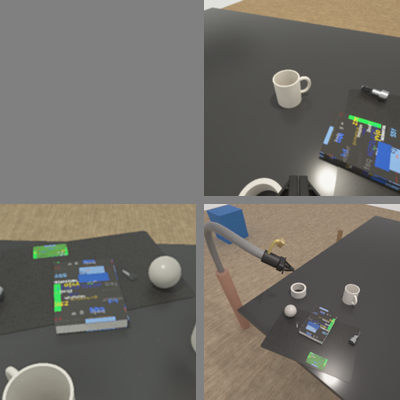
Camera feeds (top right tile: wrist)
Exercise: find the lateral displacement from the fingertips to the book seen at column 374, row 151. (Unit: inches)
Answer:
7.0 in right.
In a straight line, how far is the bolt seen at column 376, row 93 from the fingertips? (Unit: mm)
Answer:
440 mm away.
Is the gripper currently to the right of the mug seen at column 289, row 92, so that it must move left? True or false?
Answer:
True
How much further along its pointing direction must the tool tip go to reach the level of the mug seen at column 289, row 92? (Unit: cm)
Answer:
Approx. 33.5 cm.
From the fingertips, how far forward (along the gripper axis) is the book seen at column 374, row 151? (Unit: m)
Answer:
Close to 0.202 m.
